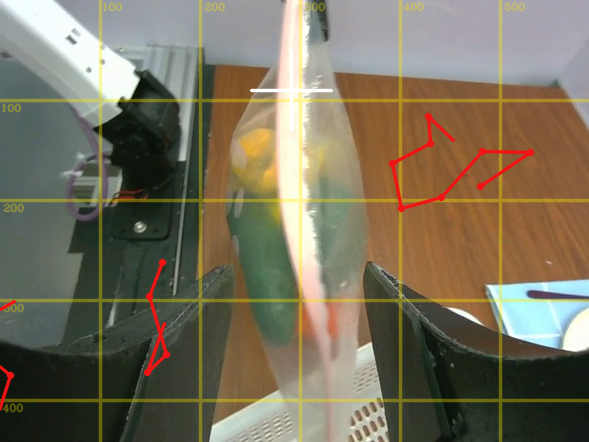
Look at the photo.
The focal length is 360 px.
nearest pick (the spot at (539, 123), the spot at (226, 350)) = the spot at (226, 350)
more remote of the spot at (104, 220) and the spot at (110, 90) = the spot at (104, 220)
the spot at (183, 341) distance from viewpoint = 8.5 cm
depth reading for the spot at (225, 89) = 61.7 cm
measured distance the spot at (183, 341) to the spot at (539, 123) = 78.3 cm
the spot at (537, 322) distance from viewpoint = 46.3 cm
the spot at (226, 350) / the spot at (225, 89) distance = 43.1 cm
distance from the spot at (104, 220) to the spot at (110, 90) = 17.9 cm
